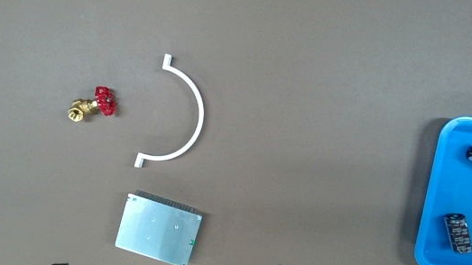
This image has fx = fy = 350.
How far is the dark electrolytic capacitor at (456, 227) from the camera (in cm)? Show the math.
Real span ≈ 6.7 cm
Endpoints: (453, 213), (463, 253)
Span in pixels = √((463 − 453)² + (253 − 213)²) = 41 px
Distance from the camera = focal length × real span / span in pixels = 350 × 6.7 / 41 = 57.2 cm
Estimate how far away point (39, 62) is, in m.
0.614
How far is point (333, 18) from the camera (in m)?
0.576
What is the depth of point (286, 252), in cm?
62.3
